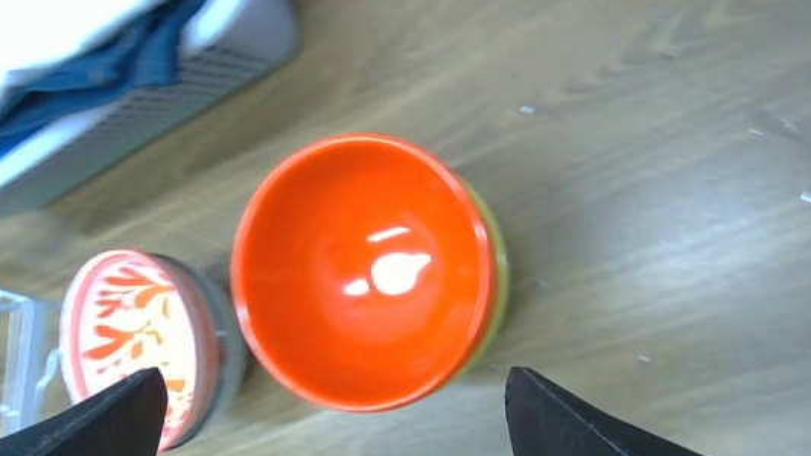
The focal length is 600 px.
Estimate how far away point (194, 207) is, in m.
0.401
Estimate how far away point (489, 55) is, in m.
0.310
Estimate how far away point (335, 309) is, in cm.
28.5
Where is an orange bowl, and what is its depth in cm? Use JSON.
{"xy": [364, 269], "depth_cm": 29.0}
